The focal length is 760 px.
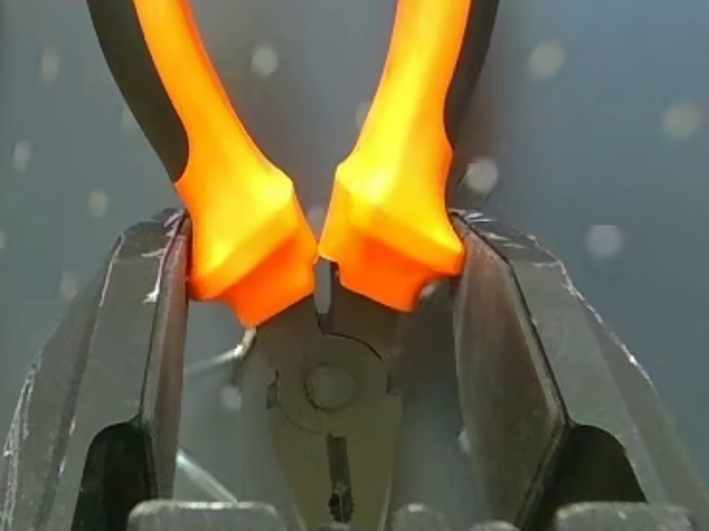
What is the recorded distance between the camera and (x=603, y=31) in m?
0.133

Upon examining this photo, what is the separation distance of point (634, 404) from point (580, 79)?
0.069 metres

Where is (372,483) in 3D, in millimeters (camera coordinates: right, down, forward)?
(2, 37, 134)

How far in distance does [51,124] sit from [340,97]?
0.074 metres

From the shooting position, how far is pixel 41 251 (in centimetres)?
18.4

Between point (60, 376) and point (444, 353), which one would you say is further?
point (444, 353)

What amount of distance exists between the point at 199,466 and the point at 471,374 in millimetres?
92

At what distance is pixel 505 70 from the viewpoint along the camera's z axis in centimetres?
13.9

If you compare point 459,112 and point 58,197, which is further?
point 58,197

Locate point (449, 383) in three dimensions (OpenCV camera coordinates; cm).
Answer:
(1.8, 2.3, 15.7)

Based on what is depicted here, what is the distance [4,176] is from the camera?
0.181 m

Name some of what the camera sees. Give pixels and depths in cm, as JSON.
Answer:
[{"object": "orange-and-black-handled pliers", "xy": [228, 185], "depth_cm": 10.6}]

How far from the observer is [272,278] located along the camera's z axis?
112 mm

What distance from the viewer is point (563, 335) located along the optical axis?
0.307 ft

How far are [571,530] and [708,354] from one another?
0.285 ft

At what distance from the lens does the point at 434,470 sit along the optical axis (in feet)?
0.532

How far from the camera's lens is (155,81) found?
0.096 m
